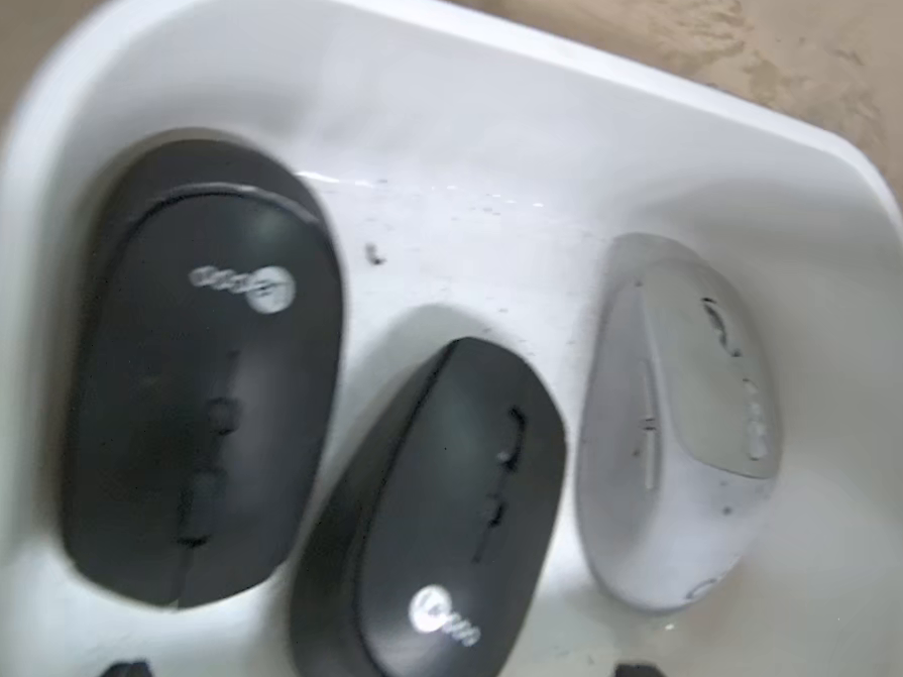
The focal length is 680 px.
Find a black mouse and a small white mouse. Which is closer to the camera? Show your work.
Black mouse: at (214, 300), depth ≈ 13.4 cm
Small white mouse: at (678, 455), depth ≈ 19.2 cm
Depths: 13.4 < 19.2
Answer: black mouse
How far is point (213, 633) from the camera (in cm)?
16.2
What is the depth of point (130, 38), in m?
0.105
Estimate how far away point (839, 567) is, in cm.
20.3
